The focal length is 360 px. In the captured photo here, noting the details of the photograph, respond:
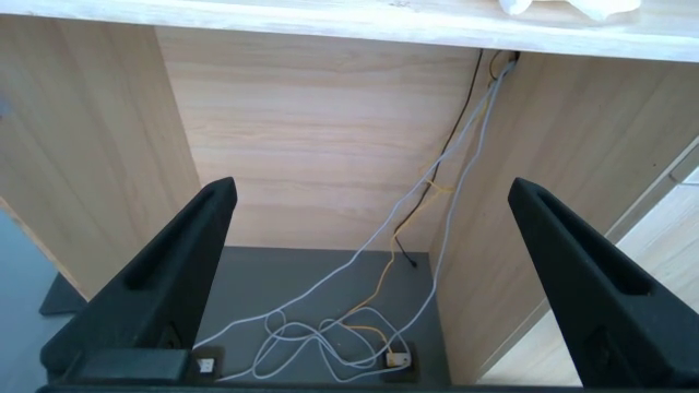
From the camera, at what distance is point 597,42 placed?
278 mm

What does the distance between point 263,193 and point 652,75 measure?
92.8cm

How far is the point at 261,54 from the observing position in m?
0.817

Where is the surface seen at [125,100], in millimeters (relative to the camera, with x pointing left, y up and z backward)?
(416, 195, -685)

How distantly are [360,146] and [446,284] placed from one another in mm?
500

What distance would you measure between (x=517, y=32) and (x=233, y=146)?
2.774 feet

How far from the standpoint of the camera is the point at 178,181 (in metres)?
0.924

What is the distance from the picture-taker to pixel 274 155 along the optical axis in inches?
40.01

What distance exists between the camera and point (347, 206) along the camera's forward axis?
1165mm

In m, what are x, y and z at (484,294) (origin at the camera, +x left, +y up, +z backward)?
(-0.321, -0.210, -0.873)

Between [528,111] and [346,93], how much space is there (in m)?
0.401

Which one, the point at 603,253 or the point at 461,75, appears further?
the point at 461,75

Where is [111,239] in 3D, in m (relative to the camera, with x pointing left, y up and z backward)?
(0.433, -0.062, -0.674)

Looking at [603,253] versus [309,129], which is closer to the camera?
[603,253]

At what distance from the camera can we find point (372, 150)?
3.299 ft

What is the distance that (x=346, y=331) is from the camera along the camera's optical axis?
112.6cm

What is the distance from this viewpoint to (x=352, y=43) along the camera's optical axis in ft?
2.639

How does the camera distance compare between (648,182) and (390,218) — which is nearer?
(648,182)

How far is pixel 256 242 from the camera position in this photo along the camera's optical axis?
128.7 centimetres

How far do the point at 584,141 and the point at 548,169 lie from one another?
0.307 feet

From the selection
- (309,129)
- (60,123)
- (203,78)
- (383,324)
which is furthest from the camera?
(383,324)

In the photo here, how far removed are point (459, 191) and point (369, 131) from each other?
31.7 centimetres

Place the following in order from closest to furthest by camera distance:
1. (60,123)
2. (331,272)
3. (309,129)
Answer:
(60,123)
(309,129)
(331,272)
